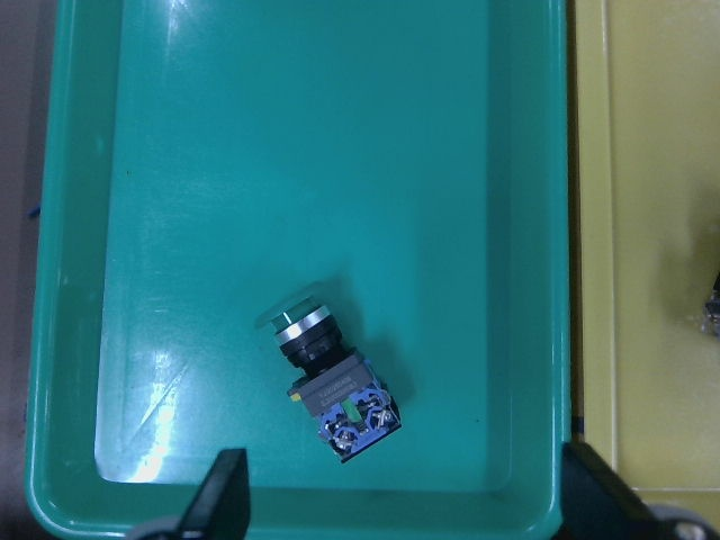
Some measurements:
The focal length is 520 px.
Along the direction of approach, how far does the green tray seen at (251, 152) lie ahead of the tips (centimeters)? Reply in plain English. In the pointing direction, the distance still to close between the jaws and the green tray seen at (251, 152) is 12.7 cm.
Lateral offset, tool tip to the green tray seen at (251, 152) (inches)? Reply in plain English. The side offset from the fingertips to the green tray seen at (251, 152) works out to 2.8 in to the left.
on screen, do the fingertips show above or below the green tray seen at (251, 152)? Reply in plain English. In the photo, the fingertips are below the green tray seen at (251, 152).
